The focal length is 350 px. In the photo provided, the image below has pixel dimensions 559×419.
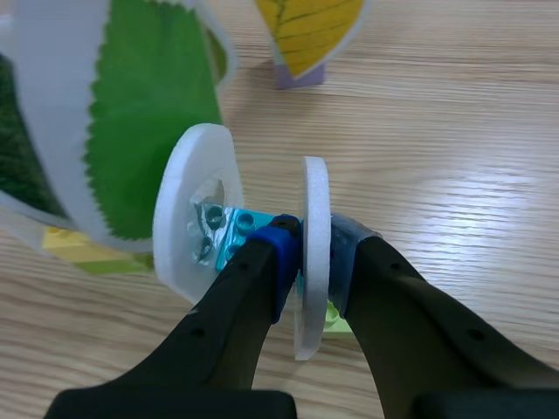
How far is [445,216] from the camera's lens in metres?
0.18

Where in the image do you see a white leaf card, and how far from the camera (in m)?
[314,210], 0.119 m

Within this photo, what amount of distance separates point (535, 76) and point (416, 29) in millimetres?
85

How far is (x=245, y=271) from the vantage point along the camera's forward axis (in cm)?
10.7

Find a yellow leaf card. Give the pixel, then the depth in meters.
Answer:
(307, 30), 0.185 meters

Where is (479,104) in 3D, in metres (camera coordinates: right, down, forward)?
(0.122, -0.070, 0.210)

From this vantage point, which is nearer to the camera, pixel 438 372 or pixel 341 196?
pixel 438 372

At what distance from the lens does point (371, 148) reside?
0.20 metres

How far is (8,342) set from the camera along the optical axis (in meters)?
0.16

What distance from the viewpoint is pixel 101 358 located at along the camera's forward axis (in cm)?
15.7

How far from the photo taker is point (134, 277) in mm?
173

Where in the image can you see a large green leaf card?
(130, 131)

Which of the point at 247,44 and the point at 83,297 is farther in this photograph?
the point at 247,44

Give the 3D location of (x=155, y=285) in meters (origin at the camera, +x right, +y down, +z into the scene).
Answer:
(-0.063, 0.034, 0.170)

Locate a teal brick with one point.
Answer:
[241,232]

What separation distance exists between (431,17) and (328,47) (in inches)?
4.37

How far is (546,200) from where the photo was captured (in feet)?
0.58

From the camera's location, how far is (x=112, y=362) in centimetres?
15.6

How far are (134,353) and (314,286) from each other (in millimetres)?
98

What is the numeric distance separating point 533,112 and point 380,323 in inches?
7.11

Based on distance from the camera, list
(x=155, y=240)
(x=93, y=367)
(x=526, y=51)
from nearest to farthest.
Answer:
(x=155, y=240) → (x=93, y=367) → (x=526, y=51)
